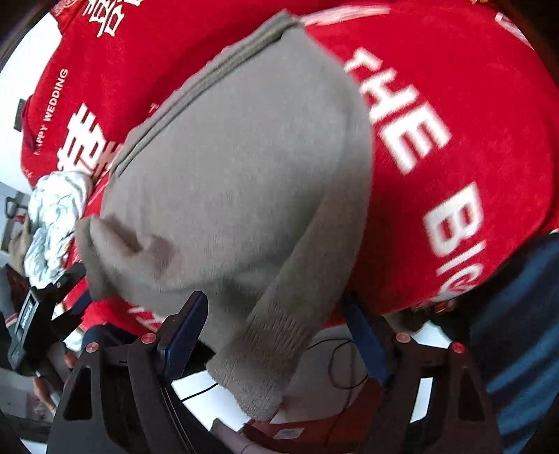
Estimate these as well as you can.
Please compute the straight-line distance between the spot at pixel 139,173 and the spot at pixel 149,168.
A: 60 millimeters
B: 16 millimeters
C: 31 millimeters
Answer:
C
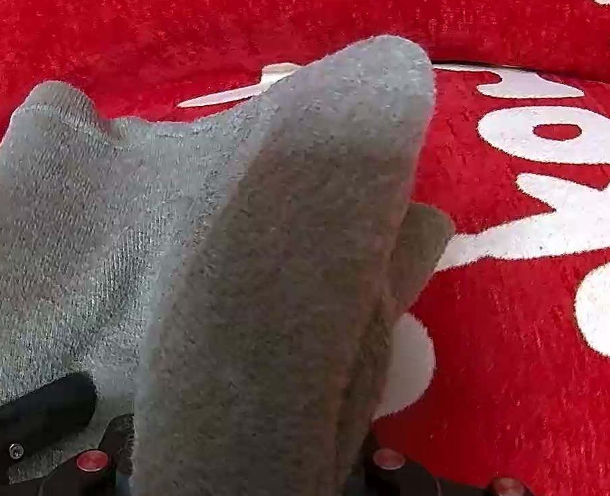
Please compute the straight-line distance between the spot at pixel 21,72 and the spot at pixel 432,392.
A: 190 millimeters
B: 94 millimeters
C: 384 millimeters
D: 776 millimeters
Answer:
C
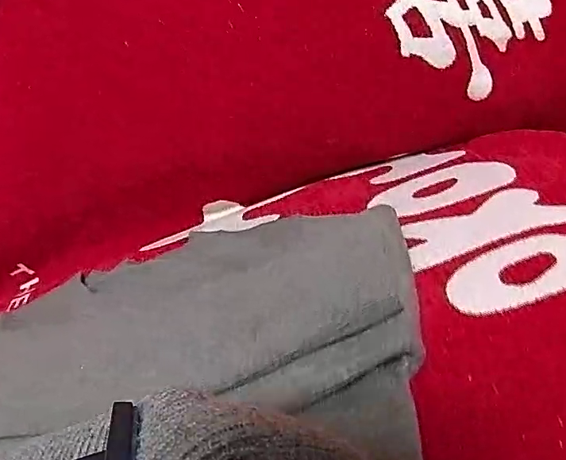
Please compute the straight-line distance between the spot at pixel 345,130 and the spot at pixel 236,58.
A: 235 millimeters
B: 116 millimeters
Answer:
B
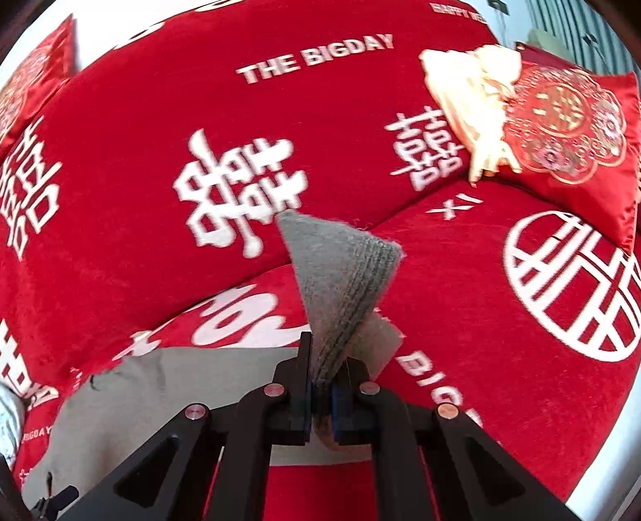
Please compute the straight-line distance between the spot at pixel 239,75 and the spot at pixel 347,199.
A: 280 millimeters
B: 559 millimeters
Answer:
A
